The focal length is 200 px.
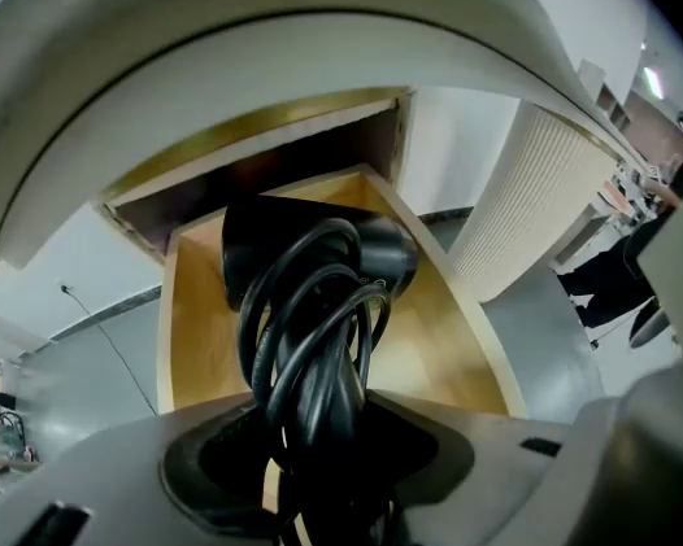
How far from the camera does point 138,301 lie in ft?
2.529

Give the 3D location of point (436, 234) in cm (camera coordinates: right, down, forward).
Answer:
(49.9, -20.9, 99.8)

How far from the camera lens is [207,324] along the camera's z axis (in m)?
0.157

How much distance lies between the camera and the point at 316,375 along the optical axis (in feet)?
0.264

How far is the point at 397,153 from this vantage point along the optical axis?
0.583 ft

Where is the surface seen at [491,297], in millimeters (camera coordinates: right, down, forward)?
(669, 93, 776)

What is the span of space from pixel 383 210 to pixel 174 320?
206 millimetres

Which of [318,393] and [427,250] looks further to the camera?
[427,250]

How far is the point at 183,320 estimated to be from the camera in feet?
0.423

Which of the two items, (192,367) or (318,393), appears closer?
(318,393)

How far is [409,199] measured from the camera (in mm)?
865

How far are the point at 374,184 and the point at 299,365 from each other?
173mm

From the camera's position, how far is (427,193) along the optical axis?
86.8 centimetres

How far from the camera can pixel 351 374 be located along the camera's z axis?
0.297 ft

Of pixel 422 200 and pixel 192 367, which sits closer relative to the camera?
pixel 192 367

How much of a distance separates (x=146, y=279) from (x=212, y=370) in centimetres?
102.7

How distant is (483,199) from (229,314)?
0.764 metres

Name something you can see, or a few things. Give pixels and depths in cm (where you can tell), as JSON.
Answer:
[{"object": "black hair dryer", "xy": [305, 252]}, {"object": "open wooden drawer", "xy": [456, 348], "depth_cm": 13.3}, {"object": "ribbed white column", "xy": [527, 210]}]
